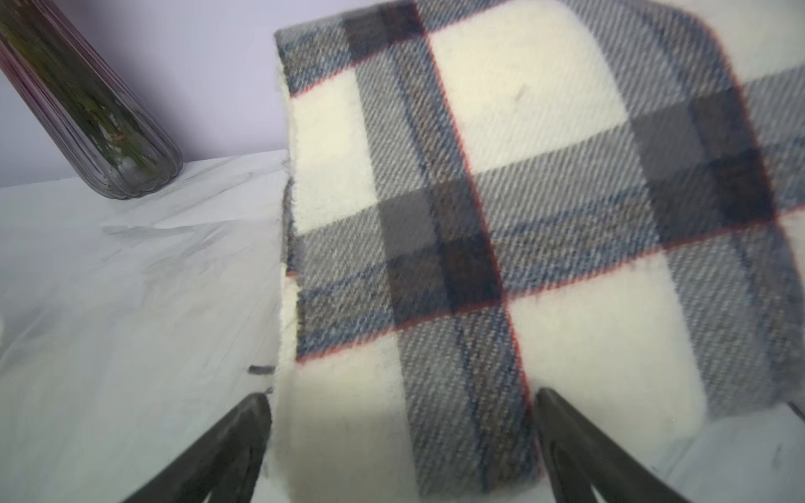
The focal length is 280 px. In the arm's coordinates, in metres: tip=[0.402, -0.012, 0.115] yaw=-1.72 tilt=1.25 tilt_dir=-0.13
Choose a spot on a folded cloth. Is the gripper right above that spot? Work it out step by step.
Folded cloth: pixel (501, 218)
Where the gripper would land: (400, 418)
Gap right in the image ≈ 0.042 m
Gap up in the image ≈ 0.055 m
Image right, in the arm's axes = (cos(yaw), sin(yaw)) = (cos(-1.72), sin(-1.72)) = (-0.149, -0.989)
Image up, in the arm's axes = (-sin(yaw), cos(yaw)) = (0.989, -0.149)
Move = gap right × image right + gap up × image up = 0.042 × (-0.149, -0.989) + 0.055 × (0.989, -0.149) = (0.048, -0.050) m
New position = tip + move = (0.402, -0.012) + (0.048, -0.050) = (0.450, -0.062) m
Length of the move = √(0.048² + (-0.050)²) = 0.069 m
Lined up (within 0.02 m)? 0.069 ≥ 0.02, so no
